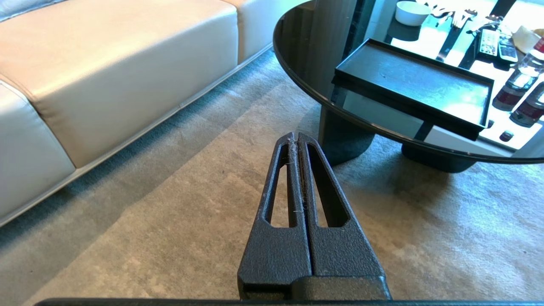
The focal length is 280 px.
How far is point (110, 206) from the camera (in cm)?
91.7
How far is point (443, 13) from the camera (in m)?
1.088
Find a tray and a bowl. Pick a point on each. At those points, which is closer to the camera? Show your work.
Tray: pixel (427, 88), depth ≈ 69.7 cm
Bowl: pixel (412, 13), depth ≈ 95.1 cm
Compare the depths: 69.7 < 95.1
Closer: tray
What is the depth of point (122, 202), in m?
0.929
